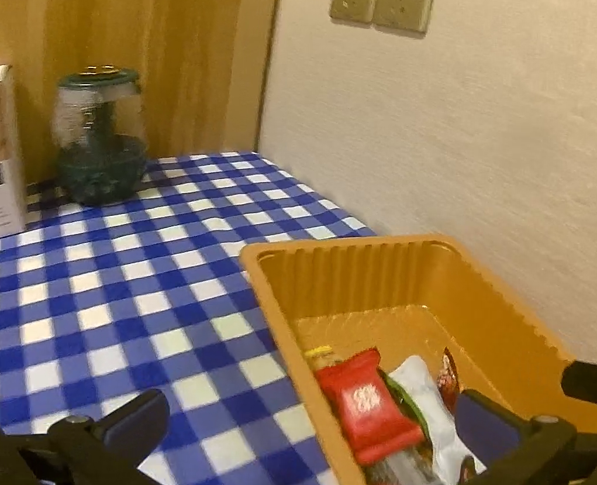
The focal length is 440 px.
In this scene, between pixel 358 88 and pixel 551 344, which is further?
pixel 358 88

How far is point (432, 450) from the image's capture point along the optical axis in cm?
23.5

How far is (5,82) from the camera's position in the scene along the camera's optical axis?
1.246 ft

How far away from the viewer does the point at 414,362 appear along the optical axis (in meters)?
0.311

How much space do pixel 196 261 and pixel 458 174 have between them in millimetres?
285

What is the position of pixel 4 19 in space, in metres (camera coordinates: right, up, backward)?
(-0.380, 0.302, -0.417)

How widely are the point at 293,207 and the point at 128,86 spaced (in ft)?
0.864

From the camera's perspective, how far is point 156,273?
0.416 m

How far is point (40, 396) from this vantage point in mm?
265

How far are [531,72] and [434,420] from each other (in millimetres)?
312

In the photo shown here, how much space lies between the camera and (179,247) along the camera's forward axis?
0.460 m

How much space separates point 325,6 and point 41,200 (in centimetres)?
46.9

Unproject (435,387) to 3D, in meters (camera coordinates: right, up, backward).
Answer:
(0.094, -0.098, -0.278)

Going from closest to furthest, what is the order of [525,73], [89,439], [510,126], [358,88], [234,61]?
[89,439] < [525,73] < [510,126] < [358,88] < [234,61]

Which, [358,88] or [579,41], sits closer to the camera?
[579,41]

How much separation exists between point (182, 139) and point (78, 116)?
231mm

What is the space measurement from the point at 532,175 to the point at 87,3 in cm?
57.5

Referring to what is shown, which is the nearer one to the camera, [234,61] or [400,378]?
[400,378]

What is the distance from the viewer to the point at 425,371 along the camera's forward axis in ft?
0.967

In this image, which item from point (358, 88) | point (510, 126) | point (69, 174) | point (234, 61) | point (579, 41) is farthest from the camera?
point (234, 61)

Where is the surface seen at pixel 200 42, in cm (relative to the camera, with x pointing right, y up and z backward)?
(-14.8, 30.5, -60.3)

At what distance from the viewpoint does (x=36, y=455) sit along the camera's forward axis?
0.074m

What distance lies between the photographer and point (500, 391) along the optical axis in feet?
1.064
